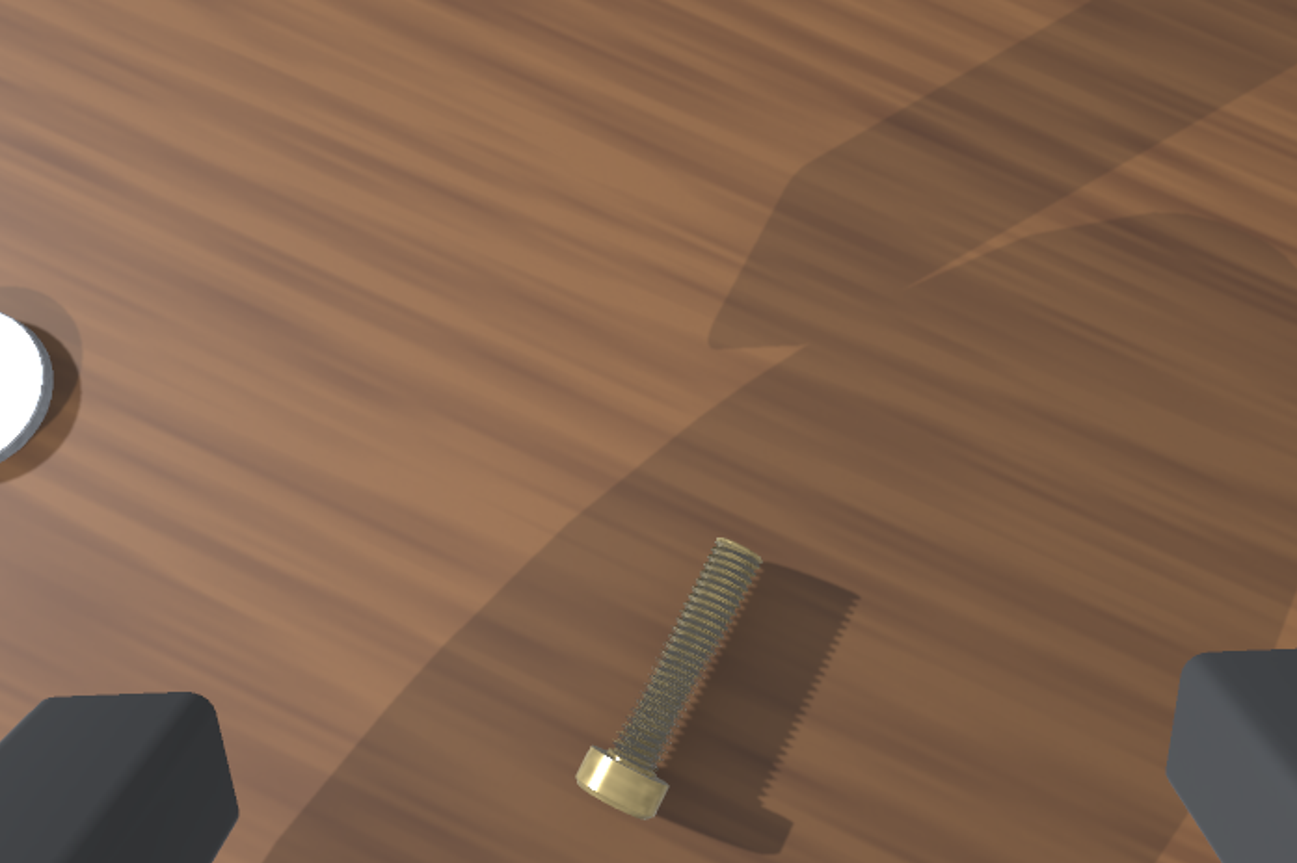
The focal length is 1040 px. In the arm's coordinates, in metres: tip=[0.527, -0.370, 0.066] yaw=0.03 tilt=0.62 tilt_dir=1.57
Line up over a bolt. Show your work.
Bolt: pixel (661, 703)
Where the gripper would land if it went straight down: (705, 730)
Gap right in the image ~ -0.005 m
Gap up in the image ~ 0.002 m
Image right, in the arm's axes = (cos(yaw), sin(yaw)) = (cos(0.03), sin(0.03)) = (1.000, 0.030)
Image up, in the arm's axes = (-sin(yaw), cos(yaw)) = (-0.030, 1.000)
Move = gap right * image right + gap up * image up = -0.005 * (1.000, 0.030) + 0.002 * (-0.030, 1.000) = (-0.005, 0.002) m
Goal = tip + move = (0.527, -0.370) + (-0.005, 0.002) = (0.522, -0.368) m
Length of the move = sqrt((-0.005)**2 + 0.002**2) = 0.005 m
Lined up before the move (within 0.02 m)? 0.005 < 0.02, so yes
